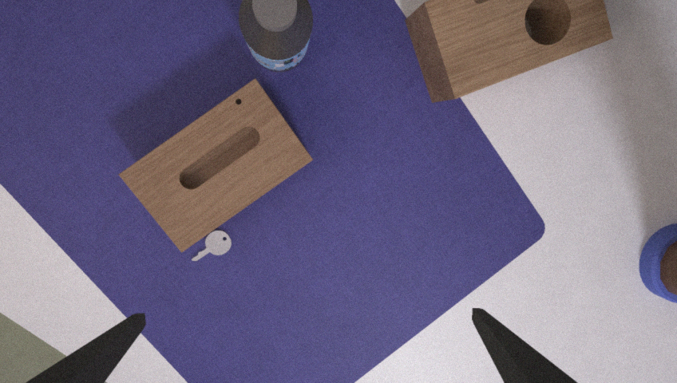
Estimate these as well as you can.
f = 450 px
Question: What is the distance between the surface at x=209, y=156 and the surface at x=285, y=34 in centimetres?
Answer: 14

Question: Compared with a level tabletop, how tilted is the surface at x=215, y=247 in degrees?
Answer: 0

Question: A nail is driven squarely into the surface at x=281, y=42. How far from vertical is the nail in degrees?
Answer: 61

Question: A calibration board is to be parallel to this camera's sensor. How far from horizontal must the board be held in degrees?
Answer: 10

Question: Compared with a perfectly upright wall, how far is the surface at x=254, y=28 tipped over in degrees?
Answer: 29

